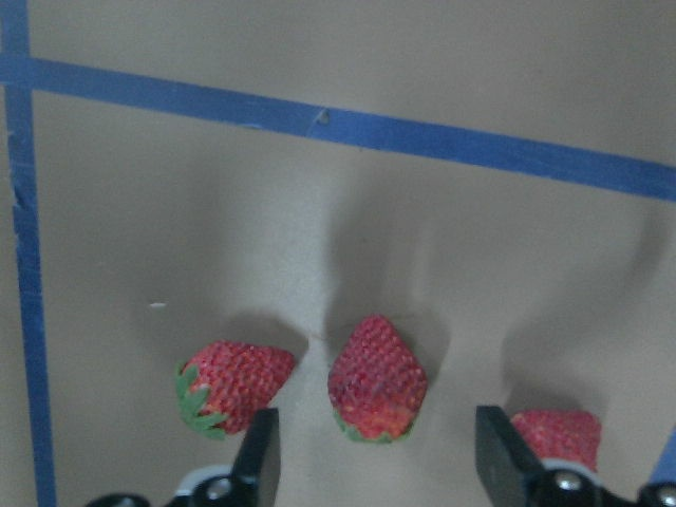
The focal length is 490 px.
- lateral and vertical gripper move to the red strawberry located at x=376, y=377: Left: 0.1 cm / up: 2.2 cm
